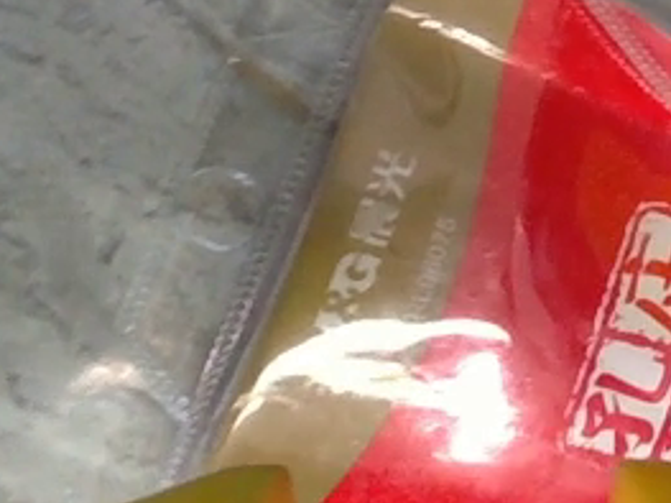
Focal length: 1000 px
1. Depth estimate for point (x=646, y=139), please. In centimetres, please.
12.5
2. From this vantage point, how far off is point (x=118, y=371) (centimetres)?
11.7
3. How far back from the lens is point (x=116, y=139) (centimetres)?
10.8
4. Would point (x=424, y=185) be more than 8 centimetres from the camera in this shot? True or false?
true
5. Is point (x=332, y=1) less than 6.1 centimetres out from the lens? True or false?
false
